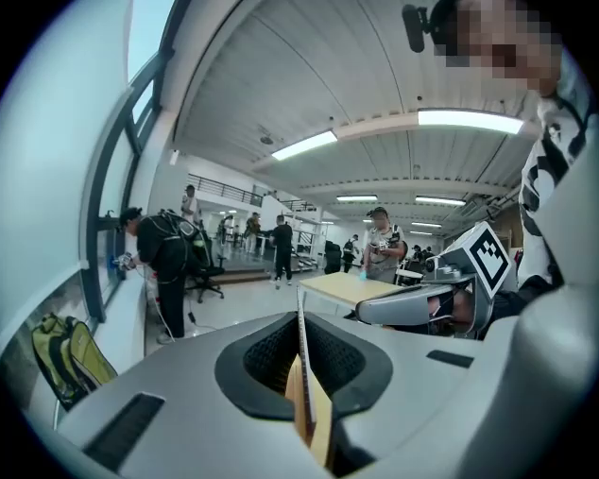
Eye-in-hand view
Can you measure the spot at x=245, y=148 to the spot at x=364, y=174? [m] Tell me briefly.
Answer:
Best guess: 2.74 metres.
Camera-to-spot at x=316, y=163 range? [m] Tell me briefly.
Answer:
The camera is 3.02 metres from the spot at x=316, y=163.
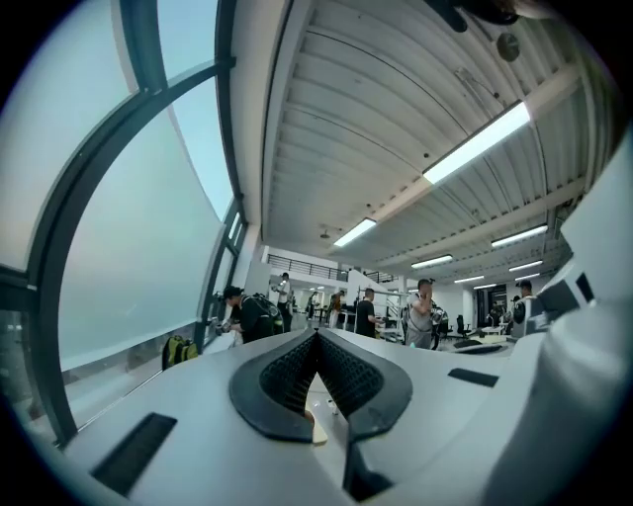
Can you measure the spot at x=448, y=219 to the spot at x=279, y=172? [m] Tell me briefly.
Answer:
Best guess: 3.02 metres.
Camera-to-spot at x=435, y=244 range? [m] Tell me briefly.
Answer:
The camera is 3.02 metres from the spot at x=435, y=244.
